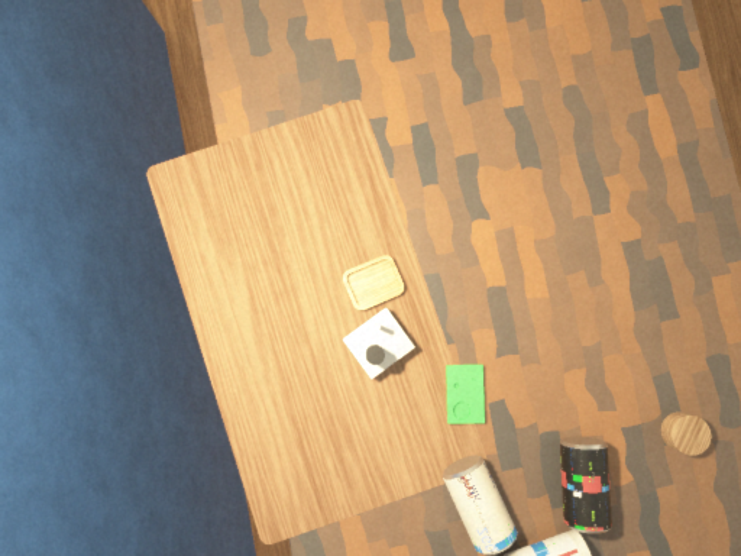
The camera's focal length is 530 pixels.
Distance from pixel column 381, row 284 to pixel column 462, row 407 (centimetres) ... 23 cm
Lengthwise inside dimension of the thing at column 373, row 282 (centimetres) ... 7 cm
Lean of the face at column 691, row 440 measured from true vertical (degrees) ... 90°
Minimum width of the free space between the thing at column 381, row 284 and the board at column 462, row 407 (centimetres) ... 13 cm
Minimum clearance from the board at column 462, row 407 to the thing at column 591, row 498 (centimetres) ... 11 cm
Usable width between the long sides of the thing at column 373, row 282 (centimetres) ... 5 cm
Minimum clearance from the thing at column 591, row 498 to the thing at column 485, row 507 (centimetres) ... 7 cm
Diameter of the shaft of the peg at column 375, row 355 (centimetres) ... 3 cm
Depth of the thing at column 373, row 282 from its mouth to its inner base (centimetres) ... 1 cm
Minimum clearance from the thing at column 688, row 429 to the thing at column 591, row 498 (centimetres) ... 10 cm
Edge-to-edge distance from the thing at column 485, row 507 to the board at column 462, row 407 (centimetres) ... 5 cm
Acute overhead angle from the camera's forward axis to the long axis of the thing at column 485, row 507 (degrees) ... 25°
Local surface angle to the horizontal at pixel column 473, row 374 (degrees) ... 1°
